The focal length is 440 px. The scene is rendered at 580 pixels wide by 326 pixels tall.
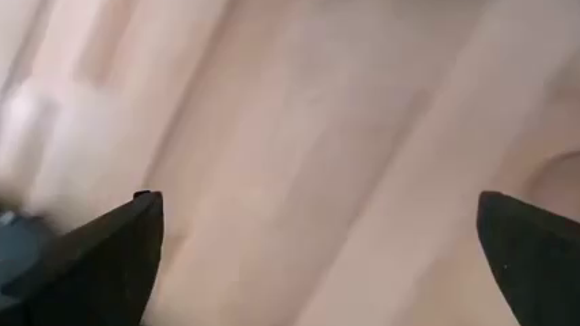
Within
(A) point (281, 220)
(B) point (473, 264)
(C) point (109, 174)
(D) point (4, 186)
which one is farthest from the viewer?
(D) point (4, 186)

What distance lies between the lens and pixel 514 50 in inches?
8.63

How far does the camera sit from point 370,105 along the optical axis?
24.5 cm

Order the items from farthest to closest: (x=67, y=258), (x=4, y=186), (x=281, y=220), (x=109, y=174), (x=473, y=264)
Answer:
(x=4, y=186) > (x=109, y=174) > (x=281, y=220) > (x=473, y=264) > (x=67, y=258)

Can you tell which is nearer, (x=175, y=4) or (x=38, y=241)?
(x=175, y=4)

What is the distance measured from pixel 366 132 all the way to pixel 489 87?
6.8 centimetres

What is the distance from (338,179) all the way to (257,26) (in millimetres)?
104

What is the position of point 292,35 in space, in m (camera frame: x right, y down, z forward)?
(0.002, -0.074, 0.254)

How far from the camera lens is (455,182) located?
236 millimetres

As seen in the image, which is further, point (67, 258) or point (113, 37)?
point (113, 37)

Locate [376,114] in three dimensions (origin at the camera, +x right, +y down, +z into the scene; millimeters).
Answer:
(48, -27, 244)

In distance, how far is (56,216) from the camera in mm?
330

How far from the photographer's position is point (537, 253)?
87mm

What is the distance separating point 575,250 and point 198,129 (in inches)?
9.22

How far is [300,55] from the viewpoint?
254mm

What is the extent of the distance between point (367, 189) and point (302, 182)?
3.9 cm

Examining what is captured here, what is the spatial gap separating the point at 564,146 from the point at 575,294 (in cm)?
16.7

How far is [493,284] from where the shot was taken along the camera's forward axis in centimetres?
23.7

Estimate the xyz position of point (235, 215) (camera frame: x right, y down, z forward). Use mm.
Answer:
(-34, 33, 280)

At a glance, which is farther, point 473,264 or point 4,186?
point 4,186

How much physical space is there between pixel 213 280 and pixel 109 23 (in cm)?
18.7

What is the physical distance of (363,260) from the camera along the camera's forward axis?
25.7cm

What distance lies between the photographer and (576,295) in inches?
3.08
